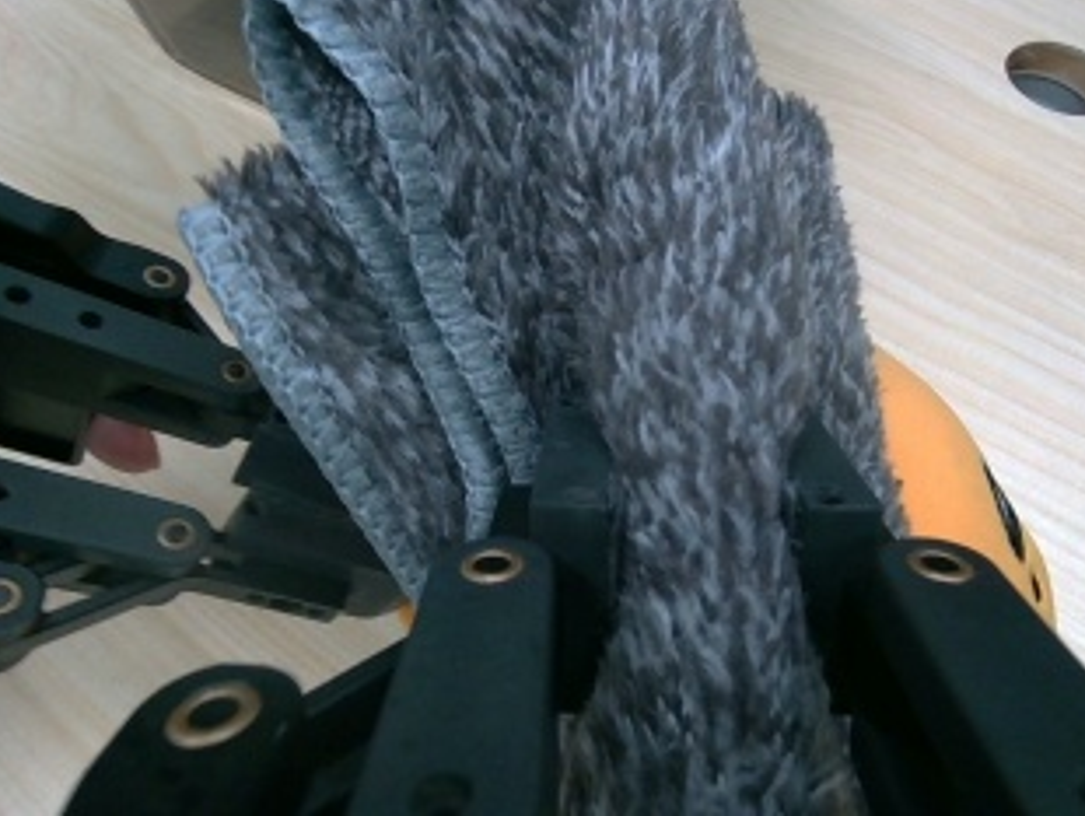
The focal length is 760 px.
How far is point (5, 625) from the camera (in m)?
0.10
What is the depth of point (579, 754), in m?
0.08
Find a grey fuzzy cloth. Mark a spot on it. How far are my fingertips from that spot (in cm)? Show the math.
Where the fingertips would meet: at (667, 440), depth: about 11.2 cm
Grey fuzzy cloth: at (533, 229), depth: about 9.8 cm
Ahead = object depth - fingertip depth = 9.8 - 11.2 = -1.4 cm
Right of the fingertips: about -1.8 cm
Down from the fingertips: about -2.8 cm
Distance = sqrt(ahead^2 + right^2 + down^2) = sqrt((-1.4)^2 + (-1.8)^2 + (-2.8)^2) = 3.6 cm
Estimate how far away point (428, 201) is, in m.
0.09
